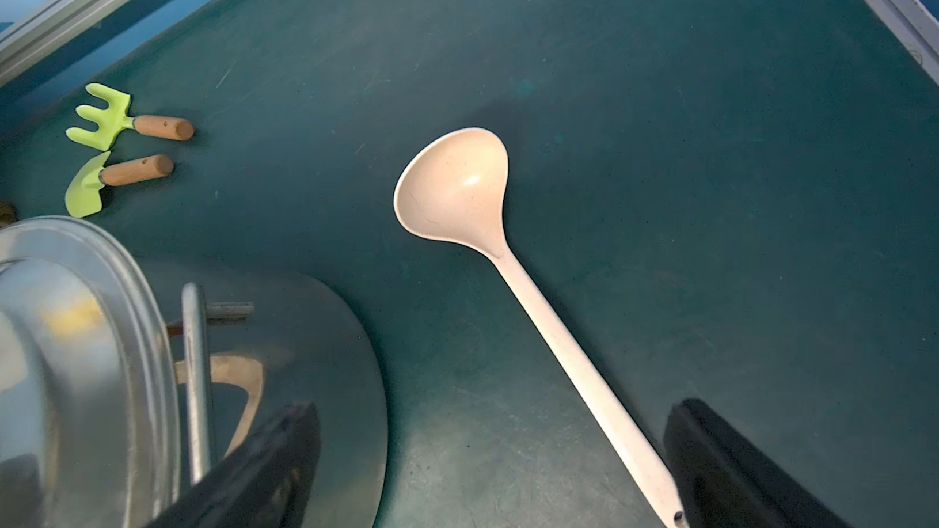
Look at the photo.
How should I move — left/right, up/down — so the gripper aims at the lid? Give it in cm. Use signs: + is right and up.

(-15.5, -4.7)

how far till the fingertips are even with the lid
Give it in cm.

2.5

